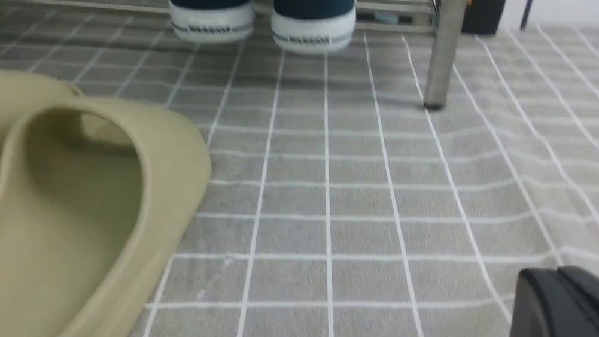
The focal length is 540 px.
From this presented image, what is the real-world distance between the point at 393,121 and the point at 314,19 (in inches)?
4.96

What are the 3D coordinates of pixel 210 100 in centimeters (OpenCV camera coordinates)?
(-8.3, -6.4, 51.6)

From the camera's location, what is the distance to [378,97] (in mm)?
532

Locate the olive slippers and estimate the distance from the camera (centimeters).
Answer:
[80, 215], 34.3 centimeters

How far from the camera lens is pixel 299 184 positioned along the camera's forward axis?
40.8 centimetres

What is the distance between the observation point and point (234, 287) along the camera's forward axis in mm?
319

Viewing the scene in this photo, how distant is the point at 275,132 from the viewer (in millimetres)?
472

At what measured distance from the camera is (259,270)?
32.9cm

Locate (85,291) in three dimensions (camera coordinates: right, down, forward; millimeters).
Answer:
(-111, 64, 289)

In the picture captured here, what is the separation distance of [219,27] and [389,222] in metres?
0.207

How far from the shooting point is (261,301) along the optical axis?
1.014 feet

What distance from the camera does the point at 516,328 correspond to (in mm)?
118

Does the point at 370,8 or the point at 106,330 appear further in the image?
the point at 370,8

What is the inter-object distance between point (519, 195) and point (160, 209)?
252 millimetres

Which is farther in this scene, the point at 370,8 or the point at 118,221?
the point at 370,8

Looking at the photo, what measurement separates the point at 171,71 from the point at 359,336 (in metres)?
0.373

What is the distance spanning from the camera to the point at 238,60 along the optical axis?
594mm

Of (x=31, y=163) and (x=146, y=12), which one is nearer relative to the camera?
(x=31, y=163)
